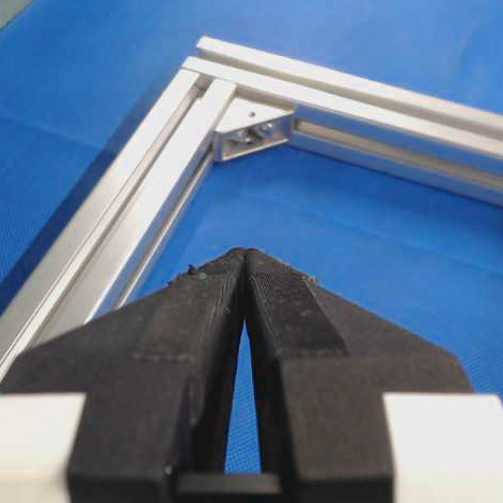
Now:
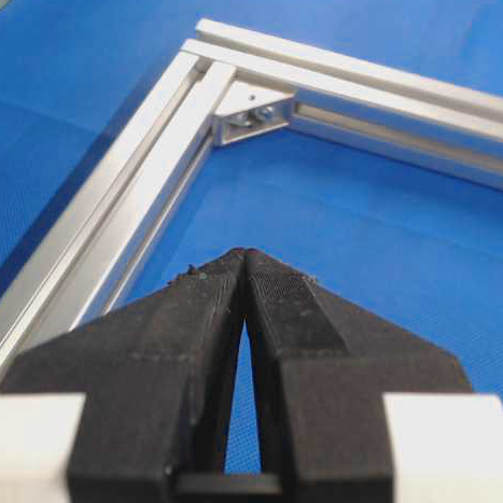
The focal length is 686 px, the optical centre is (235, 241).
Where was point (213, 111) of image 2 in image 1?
[214, 128]
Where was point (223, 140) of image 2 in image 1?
[223, 157]
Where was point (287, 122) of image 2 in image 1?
[286, 138]
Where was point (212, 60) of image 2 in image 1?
[213, 78]
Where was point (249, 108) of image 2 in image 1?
[249, 125]
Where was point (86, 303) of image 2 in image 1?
[87, 319]
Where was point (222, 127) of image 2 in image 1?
[222, 144]
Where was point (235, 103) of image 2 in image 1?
[235, 120]
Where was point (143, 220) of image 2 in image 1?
[144, 237]
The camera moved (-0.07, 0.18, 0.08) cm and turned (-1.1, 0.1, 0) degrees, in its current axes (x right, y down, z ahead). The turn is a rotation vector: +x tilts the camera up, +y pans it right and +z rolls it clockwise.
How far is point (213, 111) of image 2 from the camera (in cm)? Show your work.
Match in image 1: (214, 128)
Lens distortion: small
Corrected for the turn = (214, 128) rotated by (1.1, -0.1, 0) degrees = (213, 114)
Shift in y = 114 - 111 = 3 px, too small to triangulate
Depth ≈ 31.1 cm
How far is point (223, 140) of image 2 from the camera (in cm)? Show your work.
Match in image 1: (223, 157)
Lens distortion: small
Corrected for the turn = (223, 157) rotated by (1.1, -0.1, 0) degrees = (222, 144)
Shift in y = 144 - 140 = 4 px, too small to triangulate
Depth ≈ 31.9 cm
